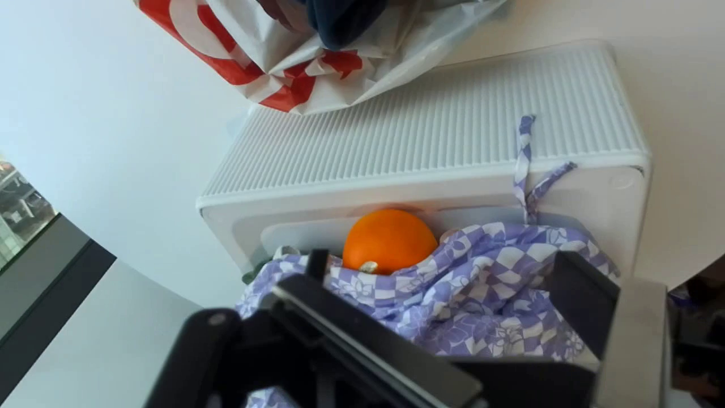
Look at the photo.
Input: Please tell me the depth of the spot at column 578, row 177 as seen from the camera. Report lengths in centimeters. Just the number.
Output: 27.6
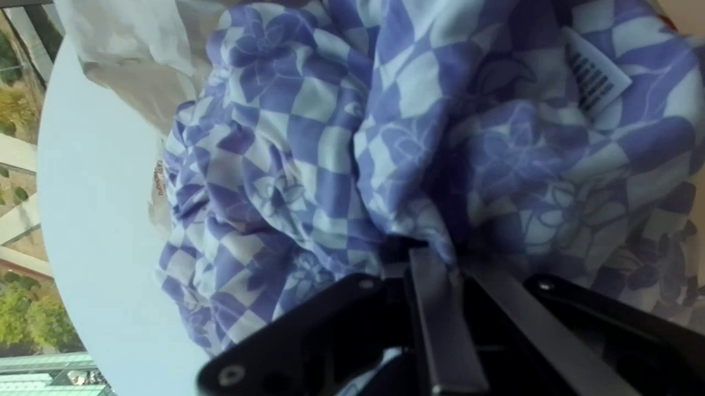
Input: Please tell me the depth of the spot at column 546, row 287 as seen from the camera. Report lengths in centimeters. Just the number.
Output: 11.1
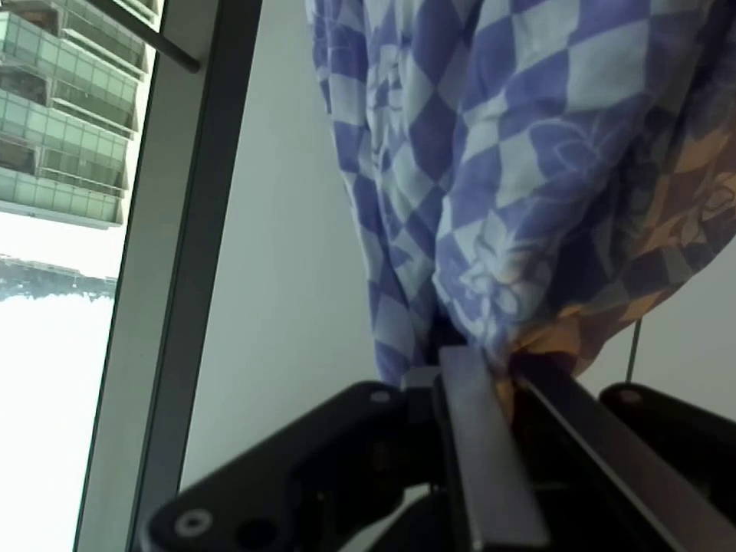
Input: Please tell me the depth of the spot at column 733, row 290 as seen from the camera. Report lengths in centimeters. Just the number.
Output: 92.4
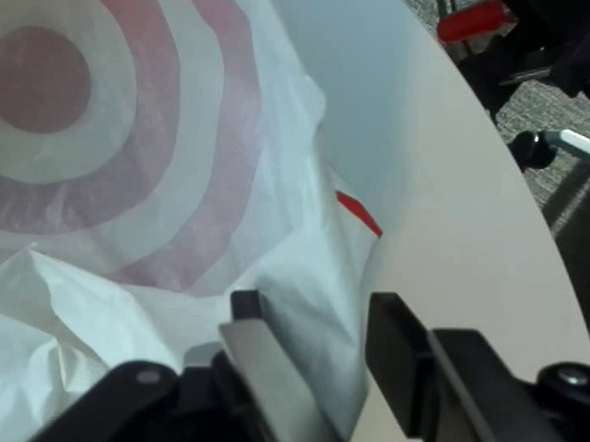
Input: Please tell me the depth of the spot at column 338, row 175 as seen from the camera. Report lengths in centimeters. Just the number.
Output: 29.9
